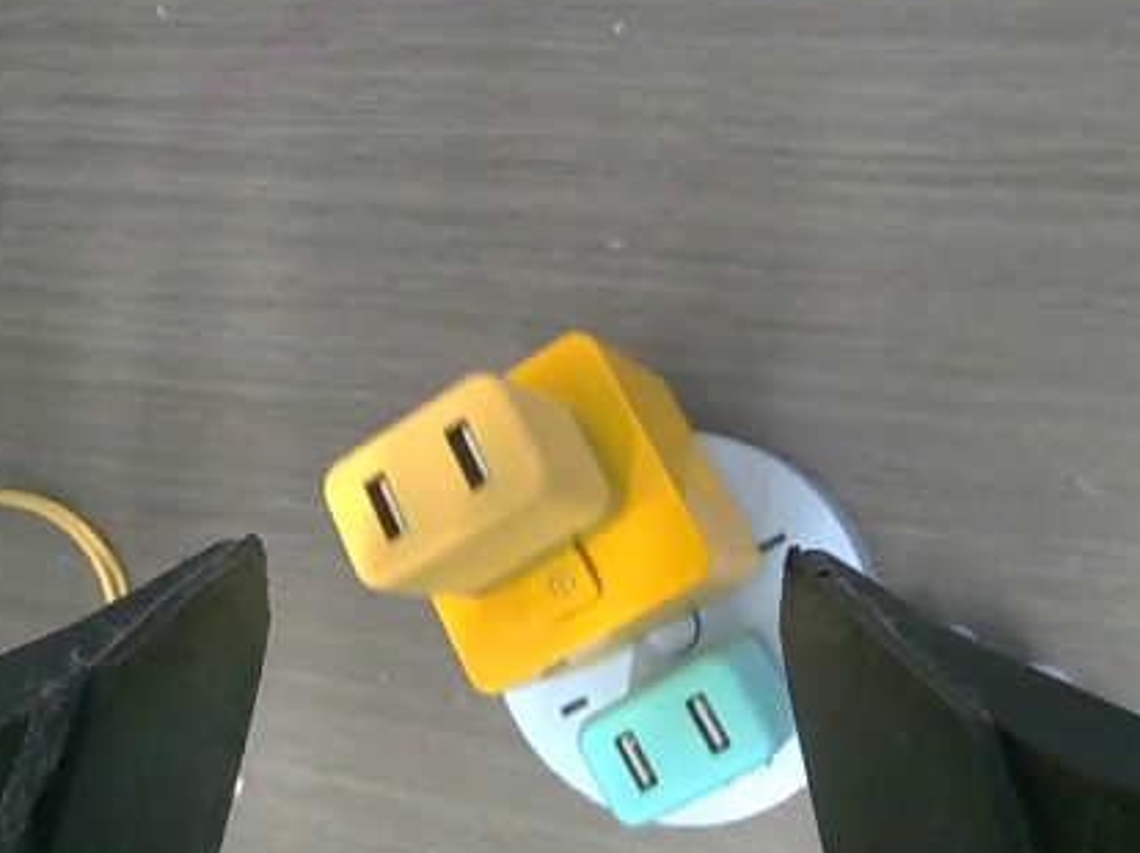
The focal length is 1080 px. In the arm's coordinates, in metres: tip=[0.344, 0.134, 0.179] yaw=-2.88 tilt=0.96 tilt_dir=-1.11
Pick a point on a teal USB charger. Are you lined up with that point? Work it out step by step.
Teal USB charger: pixel (711, 722)
Going straight down, the gripper lands at: (616, 555)
Error right in the picture ~ 0.018 m
Error up in the picture ~ -0.035 m
Picture right, in the arm's axes = (cos(yaw), sin(yaw)) = (cos(-2.88), sin(-2.88)) = (-0.966, -0.259)
Picture up, in the arm's axes = (-sin(yaw), cos(yaw)) = (0.259, -0.966)
Move = error right * picture right + error up * picture up = 0.018 * (-0.966, -0.259) + (-0.035) * (0.259, -0.966) = (-0.026, 0.029) m
New position = tip + move = (0.344, 0.134) + (-0.026, 0.029) = (0.318, 0.163) m
Distance to move = sqrt((-0.026)**2 + 0.029**2) = 0.039 m
Lined up (within 0.02 m)? 0.039 >= 0.02, so no
